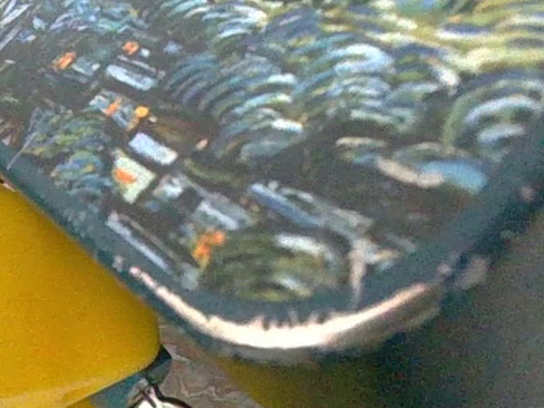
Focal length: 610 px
In camera coordinates, the spot at pixel x=150, y=339 has a depth of 89 millimeters.
Measured from the camera, the spot at pixel x=391, y=246 is 41 millimeters away.
Checking the spot at pixel x=496, y=68 against the spot at pixel x=36, y=254, the one with less depth is the spot at pixel x=496, y=68.
From the spot at pixel x=379, y=71 to the spot at pixel x=229, y=283 it is 21 millimeters.
Checking the spot at pixel x=53, y=96 against the spot at pixel x=229, y=283, the farther from the camera turns out to be the spot at pixel x=53, y=96.
The spot at pixel x=379, y=71 lies at roughly 49 millimeters from the camera.
The distance of the spot at pixel x=150, y=339 from the spot at pixel x=36, y=254 is about 23 millimeters.
